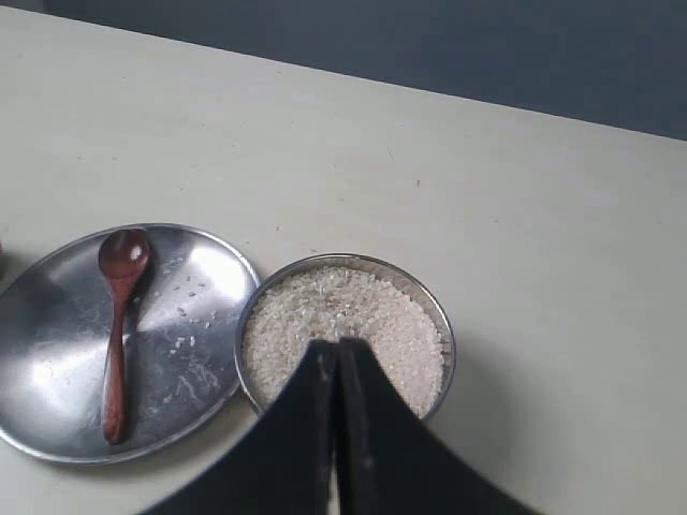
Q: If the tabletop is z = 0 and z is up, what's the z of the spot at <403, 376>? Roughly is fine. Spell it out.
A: fifty-four millimetres
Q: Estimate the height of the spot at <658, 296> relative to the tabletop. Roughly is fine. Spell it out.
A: zero millimetres
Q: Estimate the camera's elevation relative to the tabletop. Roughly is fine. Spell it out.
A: three hundred fifty millimetres
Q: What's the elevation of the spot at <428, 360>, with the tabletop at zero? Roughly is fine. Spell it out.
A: fifty-five millimetres
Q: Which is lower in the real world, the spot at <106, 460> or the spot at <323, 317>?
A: the spot at <106, 460>
